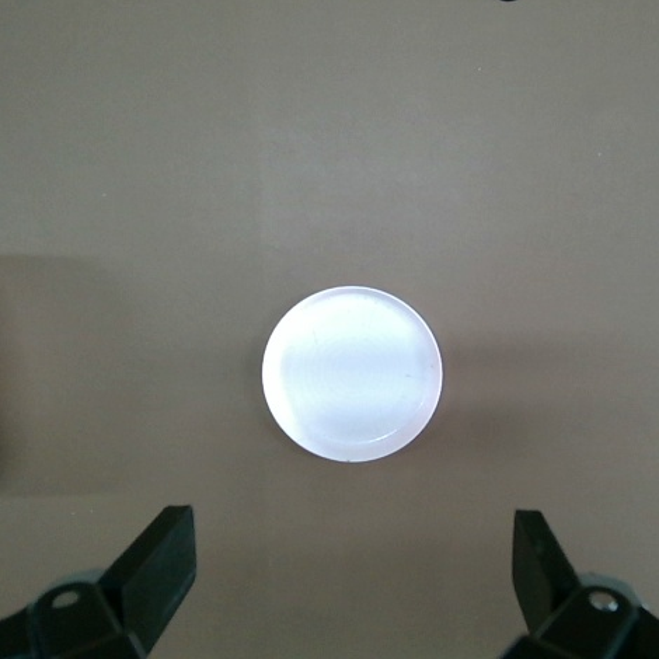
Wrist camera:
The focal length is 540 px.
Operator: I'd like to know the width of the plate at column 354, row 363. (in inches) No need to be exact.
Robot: 7 in.
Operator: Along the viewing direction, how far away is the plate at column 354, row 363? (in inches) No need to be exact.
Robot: 23 in.
